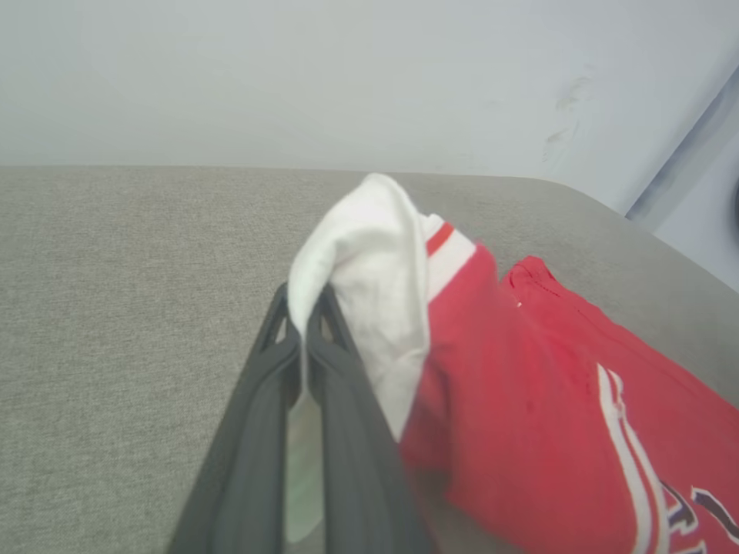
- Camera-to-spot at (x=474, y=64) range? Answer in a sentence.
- The spot at (x=474, y=64) is at a depth of 64.5cm.
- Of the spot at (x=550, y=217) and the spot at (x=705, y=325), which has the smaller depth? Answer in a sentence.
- Comparing the spot at (x=550, y=217) with the spot at (x=705, y=325), the nearer to the camera is the spot at (x=705, y=325).
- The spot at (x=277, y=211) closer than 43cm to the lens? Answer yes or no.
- Yes.
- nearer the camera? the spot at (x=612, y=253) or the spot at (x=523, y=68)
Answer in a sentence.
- Looking at the spot at (x=612, y=253) and the spot at (x=523, y=68), the camera sits closer to the spot at (x=612, y=253).
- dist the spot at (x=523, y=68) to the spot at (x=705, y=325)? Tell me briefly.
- Straight-line distance, the spot at (x=523, y=68) to the spot at (x=705, y=325): 52.3cm.
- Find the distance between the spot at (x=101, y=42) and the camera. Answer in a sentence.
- The spot at (x=101, y=42) appears at a camera distance of 39.3cm.
